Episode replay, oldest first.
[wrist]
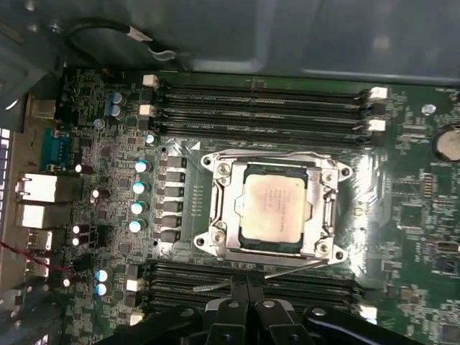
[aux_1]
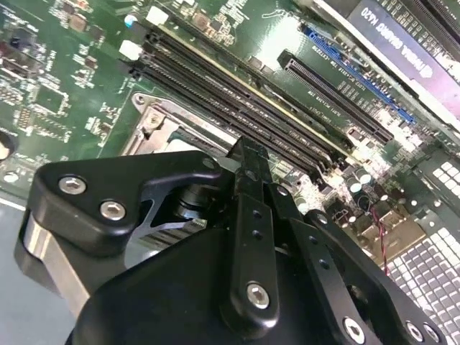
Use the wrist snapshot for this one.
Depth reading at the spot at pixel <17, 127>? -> 17.8 cm.
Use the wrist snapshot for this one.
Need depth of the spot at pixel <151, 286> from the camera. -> 19.4 cm.
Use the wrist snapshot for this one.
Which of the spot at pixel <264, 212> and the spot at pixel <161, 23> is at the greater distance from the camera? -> The spot at pixel <264, 212>.
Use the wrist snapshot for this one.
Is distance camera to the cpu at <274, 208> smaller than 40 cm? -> Yes.
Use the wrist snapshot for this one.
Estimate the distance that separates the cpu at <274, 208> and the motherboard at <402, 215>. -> 8.8 cm.
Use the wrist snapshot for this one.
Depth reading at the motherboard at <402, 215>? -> 19.1 cm.
